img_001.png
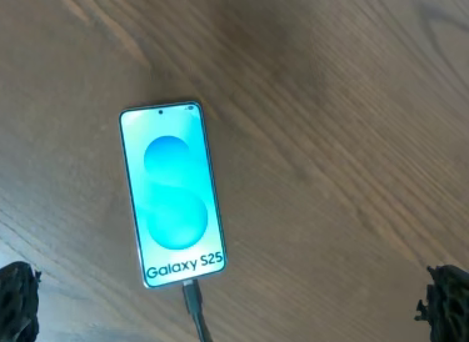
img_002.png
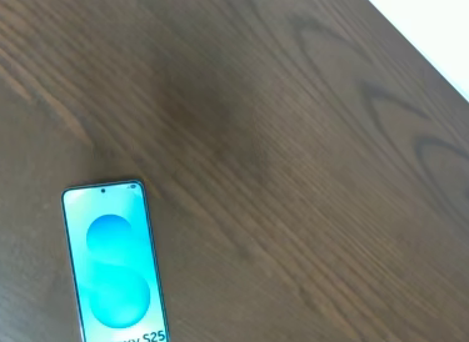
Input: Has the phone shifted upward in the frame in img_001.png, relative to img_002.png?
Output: yes
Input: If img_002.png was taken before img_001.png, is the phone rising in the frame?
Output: yes
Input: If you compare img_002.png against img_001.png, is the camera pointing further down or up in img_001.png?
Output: down
